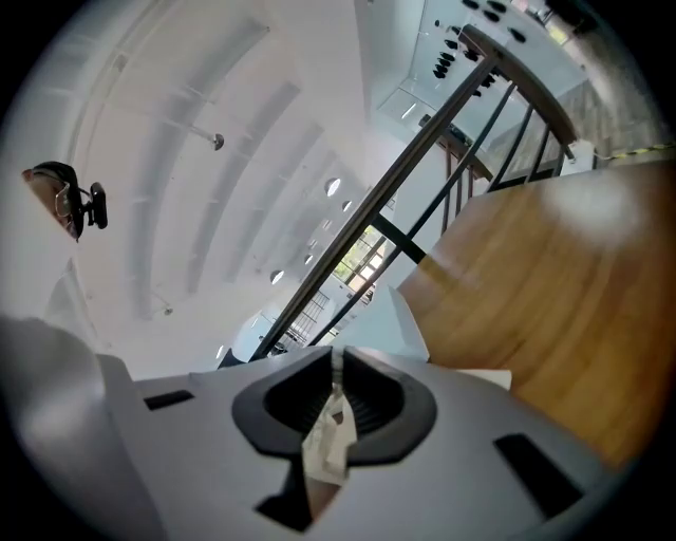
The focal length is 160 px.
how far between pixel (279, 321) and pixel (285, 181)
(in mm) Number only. 4264
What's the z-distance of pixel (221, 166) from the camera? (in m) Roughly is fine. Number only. 2.26
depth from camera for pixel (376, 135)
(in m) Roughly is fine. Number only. 2.72
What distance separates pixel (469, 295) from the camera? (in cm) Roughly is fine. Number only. 22
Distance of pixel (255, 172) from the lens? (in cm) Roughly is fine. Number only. 294
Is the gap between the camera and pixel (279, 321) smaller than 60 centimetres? no
